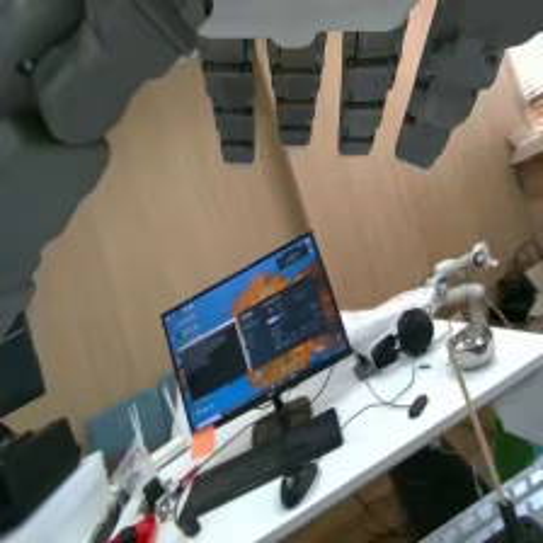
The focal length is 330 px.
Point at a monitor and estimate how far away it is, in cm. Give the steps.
Position in the image: (250, 338)
Edges: (177, 379), (331, 292)
Apparent size = sqrt((331 - 177)^2 + (379 - 292)^2) = 177 px
Physical size: about 54.4 cm
Depth = focal length * physical size / apparent size = 330 * 54.4 / 177 = 101.4 cm
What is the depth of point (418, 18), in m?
2.902
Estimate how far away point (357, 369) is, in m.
1.141
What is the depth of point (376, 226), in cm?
270.5
